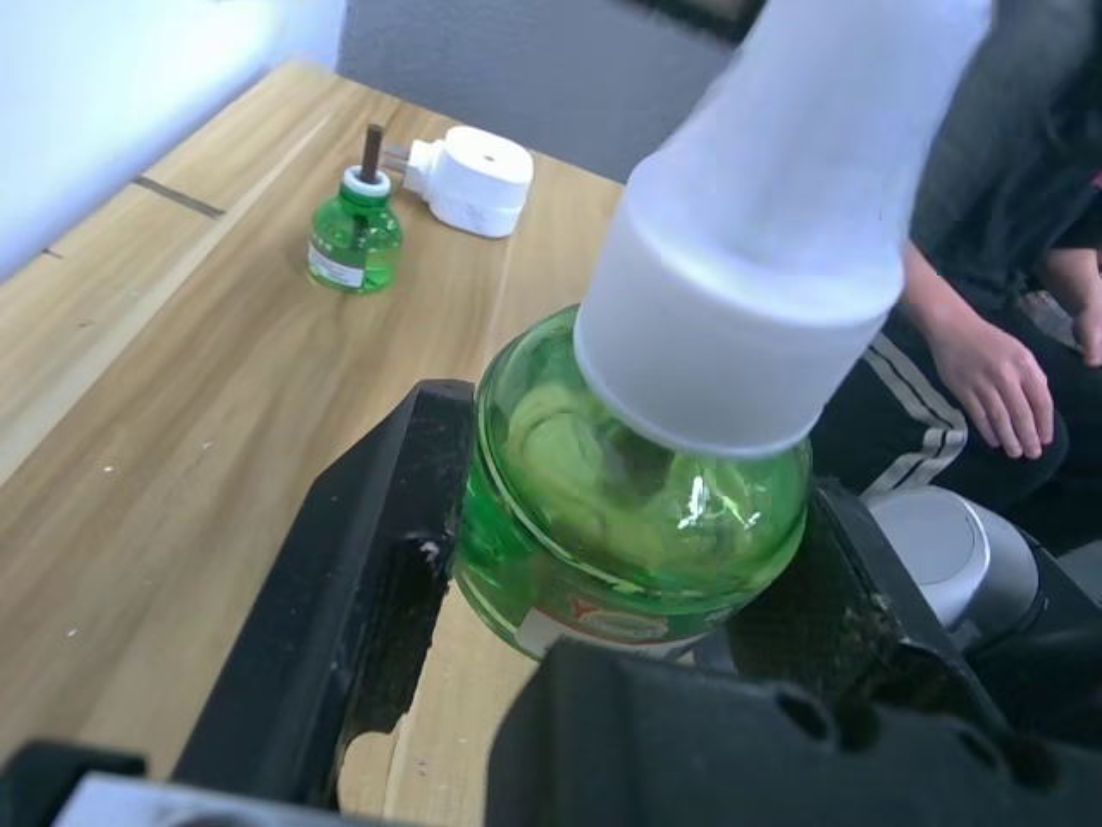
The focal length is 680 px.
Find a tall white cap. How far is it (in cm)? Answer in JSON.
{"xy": [775, 259], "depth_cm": 5.3}
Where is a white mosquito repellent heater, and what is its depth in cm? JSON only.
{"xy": [469, 178], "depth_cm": 39.3}
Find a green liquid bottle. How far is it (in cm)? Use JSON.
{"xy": [627, 519], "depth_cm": 6.4}
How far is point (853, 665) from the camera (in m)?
0.066
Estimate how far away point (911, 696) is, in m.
0.063
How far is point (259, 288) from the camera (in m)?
0.331
